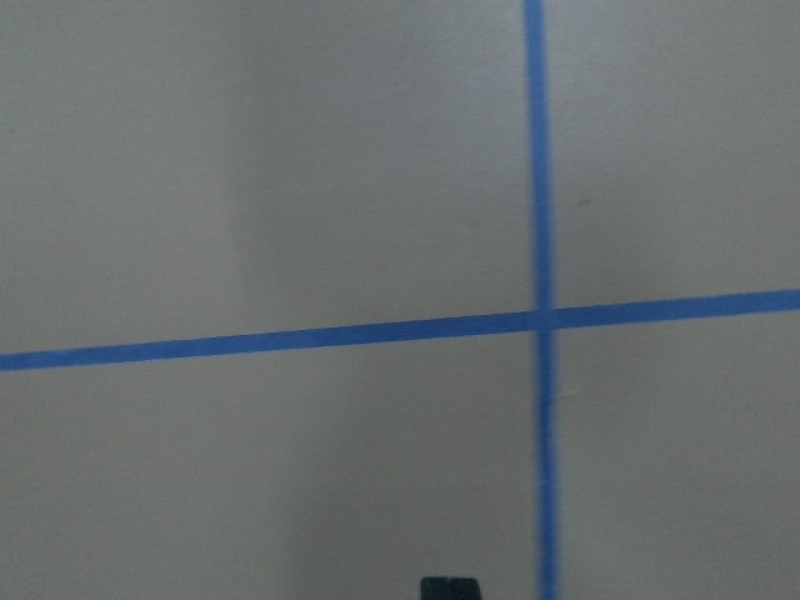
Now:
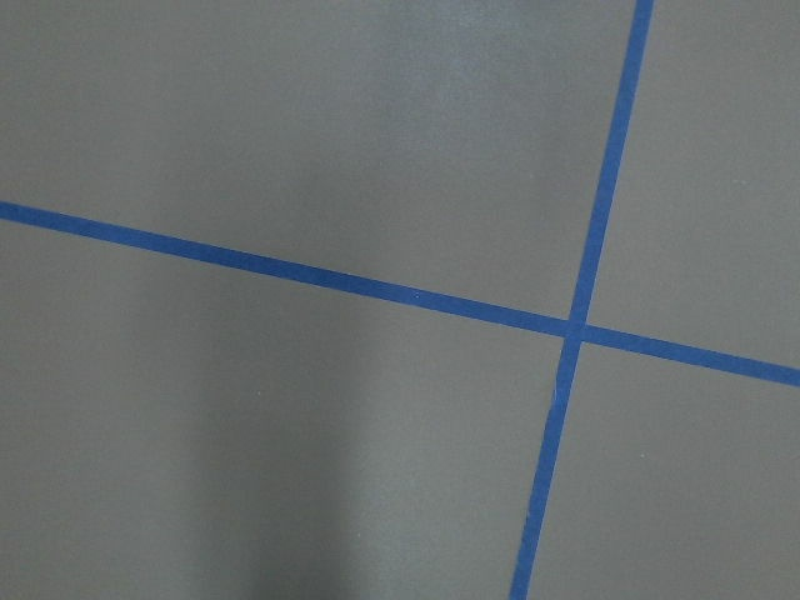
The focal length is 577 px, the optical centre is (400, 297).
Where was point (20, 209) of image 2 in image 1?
[222, 337]
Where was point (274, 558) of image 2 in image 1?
out of view
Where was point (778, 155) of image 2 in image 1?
out of view
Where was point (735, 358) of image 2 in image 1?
out of view
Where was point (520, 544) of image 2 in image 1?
out of view
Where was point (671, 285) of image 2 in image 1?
out of view
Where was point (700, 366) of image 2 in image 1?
out of view
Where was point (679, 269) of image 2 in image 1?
out of view
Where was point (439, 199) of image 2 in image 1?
[624, 282]
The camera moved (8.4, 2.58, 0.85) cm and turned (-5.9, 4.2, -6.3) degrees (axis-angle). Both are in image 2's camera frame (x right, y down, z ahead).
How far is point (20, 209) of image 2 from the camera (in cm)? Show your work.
In image 1: (222, 337)
Lens distortion: small
With the camera's turn undone = (222, 337) rotated by (5.9, -4.2, 6.3) degrees = (174, 255)
Parallax in x = 174 - 20 = 154 px
Pixels from centre = 174 - 400 = -226 px
Depth = (focal length × move right - pixels from centre × move ahead) / parallax = (577 × 8.4 - (-226) × 0.85) / 154 = (4846.8 - (-192.1)) / 154 = 5038.9 / 154 = 32.7 cm
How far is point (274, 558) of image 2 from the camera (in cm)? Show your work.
In image 1: out of view, so can't triangulate
Depth by eye ≈ 33.5 cm
